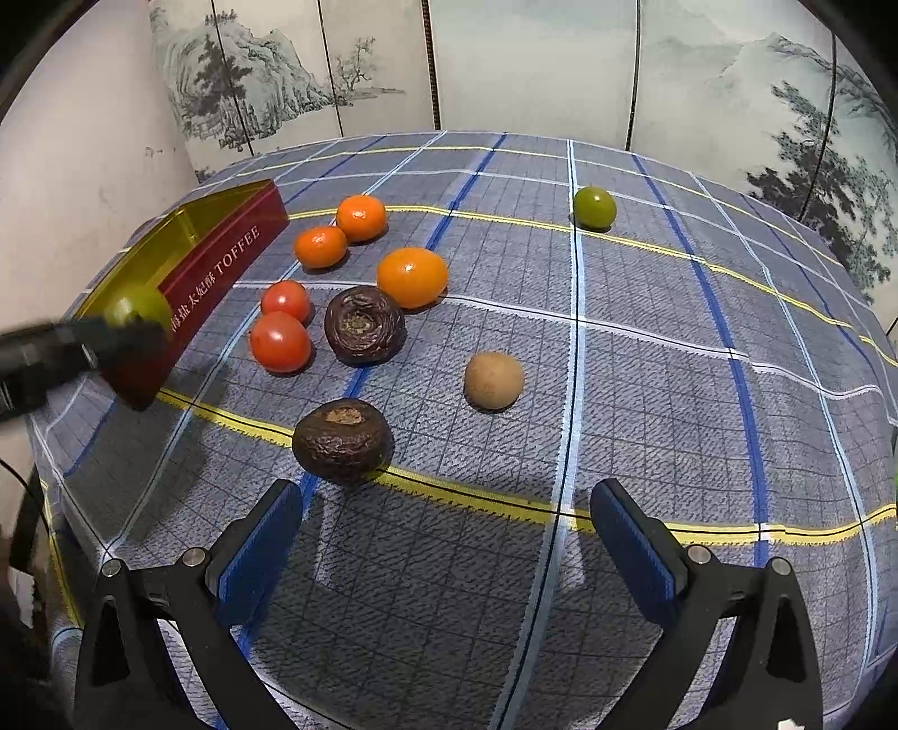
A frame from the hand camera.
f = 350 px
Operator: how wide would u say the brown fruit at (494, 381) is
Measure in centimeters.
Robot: Approximately 2.6 cm.
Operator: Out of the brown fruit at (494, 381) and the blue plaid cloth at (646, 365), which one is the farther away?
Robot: The blue plaid cloth.
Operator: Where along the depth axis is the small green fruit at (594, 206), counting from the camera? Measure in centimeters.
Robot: Approximately 22.6 cm.
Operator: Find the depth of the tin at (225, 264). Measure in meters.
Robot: Approximately 0.225 m.
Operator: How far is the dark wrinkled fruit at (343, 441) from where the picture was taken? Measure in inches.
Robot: Approximately 4.7 in.
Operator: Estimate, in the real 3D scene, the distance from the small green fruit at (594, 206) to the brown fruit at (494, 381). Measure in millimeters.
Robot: Approximately 187 mm.
